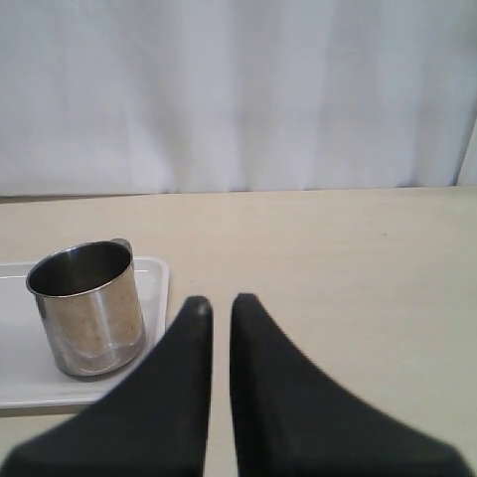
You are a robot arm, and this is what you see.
the steel mug at pixel (104, 310) broader than 50mm
[A] No
[B] Yes
[B] Yes
The length of the steel mug at pixel (104, 310) is what?
[A] 106mm
[B] 213mm
[A] 106mm
the depth at the tray at pixel (17, 375)?
[A] 148mm
[B] 244mm
[C] 401mm
[D] 90mm
[C] 401mm
